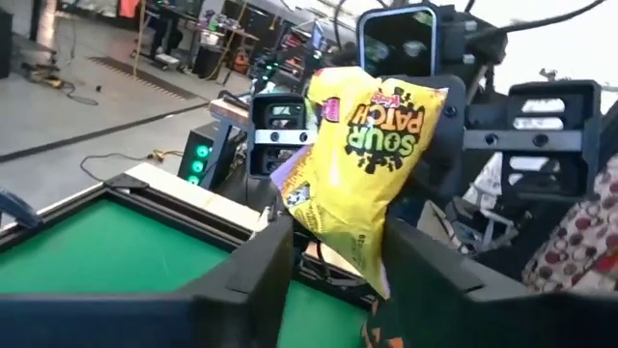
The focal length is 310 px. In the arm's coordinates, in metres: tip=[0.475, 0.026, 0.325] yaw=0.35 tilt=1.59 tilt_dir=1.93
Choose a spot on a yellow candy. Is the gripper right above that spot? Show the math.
Yellow candy: pixel (372, 145)
Spot straight below the gripper: (339, 231)
Error right in the picture ≈ -0.004 m
Error up in the picture ≈ -0.001 m
Picture right, in the arm's axes = (cos(yaw), sin(yaw)) = (cos(0.35), sin(0.35)) = (0.939, 0.343)
Picture up, in the arm's axes = (-sin(yaw), cos(yaw)) = (-0.343, 0.939)
Move = error right × picture right + error up × picture up = -0.004 × (0.939, 0.343) + (-0.001) × (-0.343, 0.939) = (-0.003, -0.002) m
New position = tip + move = (0.475, 0.026) + (-0.003, -0.002) = (0.472, 0.024) m
Length of the move = √((-0.003)² + (-0.002)²) = 0.004 m
Lined up (within 0.02 m)? 0.004 < 0.02, so yes
